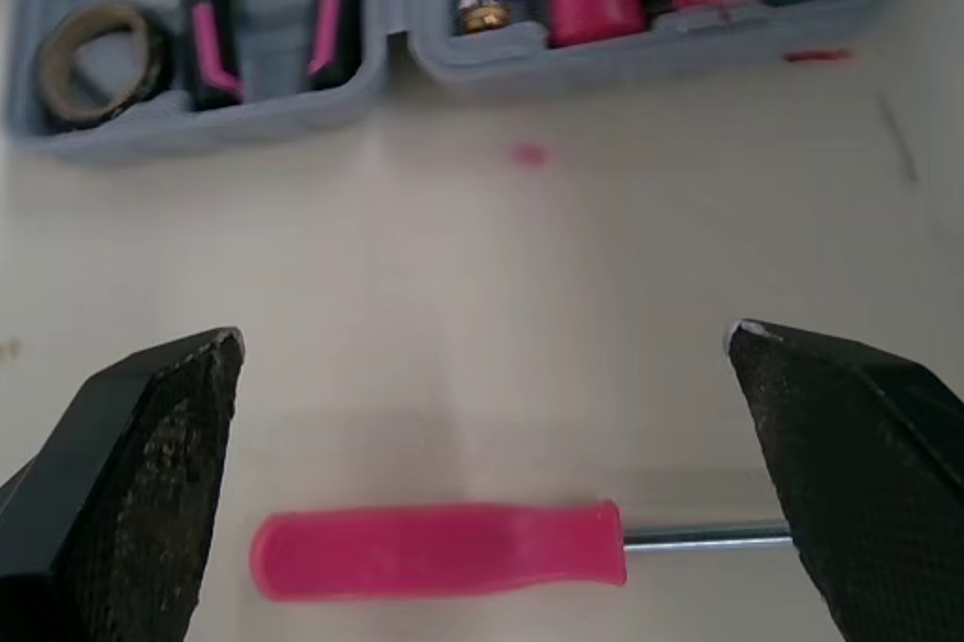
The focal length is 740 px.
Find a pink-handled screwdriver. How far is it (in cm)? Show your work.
Pixel: (435, 552)
Edge pixels: (518, 508), (521, 587)
Span in pixels = √((521 − 518)² + (587 − 508)²) = 79 px
True span ≈ 1.6 cm
Depth = focal length × true span ÷ span in pixels = 740 × 1.6 ÷ 79 = 15.0 cm
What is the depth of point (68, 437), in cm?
6.7
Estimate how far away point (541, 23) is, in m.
0.189
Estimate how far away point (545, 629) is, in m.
0.163
